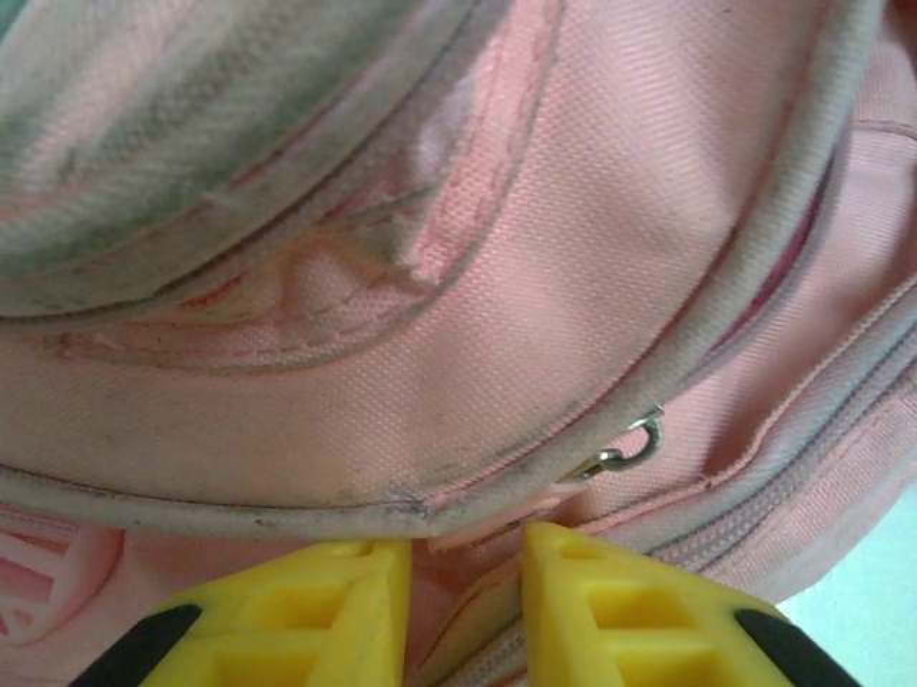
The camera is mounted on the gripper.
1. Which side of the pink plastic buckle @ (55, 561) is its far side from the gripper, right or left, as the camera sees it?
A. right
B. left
B
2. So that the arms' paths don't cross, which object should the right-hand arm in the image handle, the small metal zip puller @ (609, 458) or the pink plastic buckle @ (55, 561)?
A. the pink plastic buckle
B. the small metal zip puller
B
